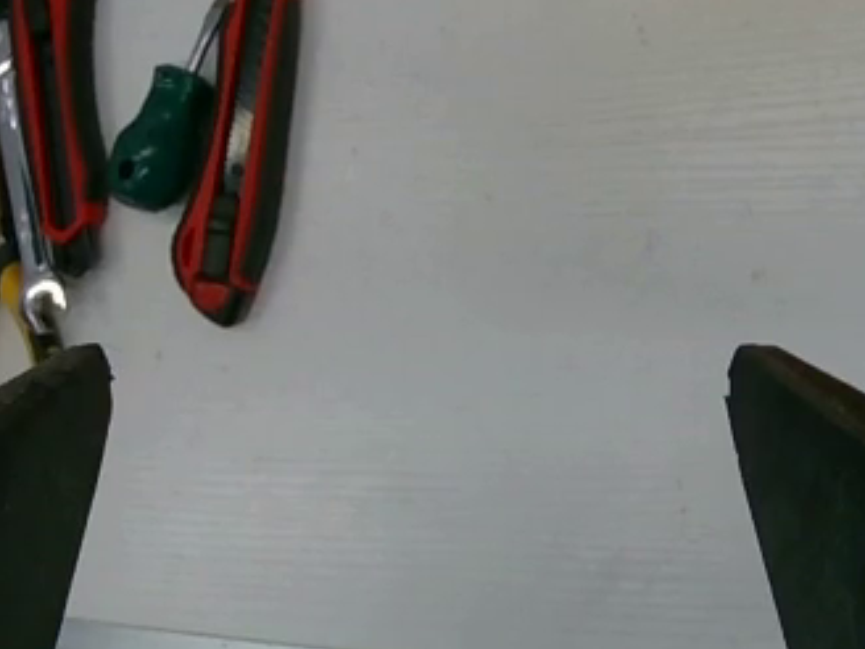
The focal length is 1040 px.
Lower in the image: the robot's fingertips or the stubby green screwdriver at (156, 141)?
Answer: the robot's fingertips
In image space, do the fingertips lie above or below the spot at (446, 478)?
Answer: above
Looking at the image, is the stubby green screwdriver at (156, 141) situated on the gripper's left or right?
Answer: left
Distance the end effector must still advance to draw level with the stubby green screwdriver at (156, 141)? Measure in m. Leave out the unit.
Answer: 0.22
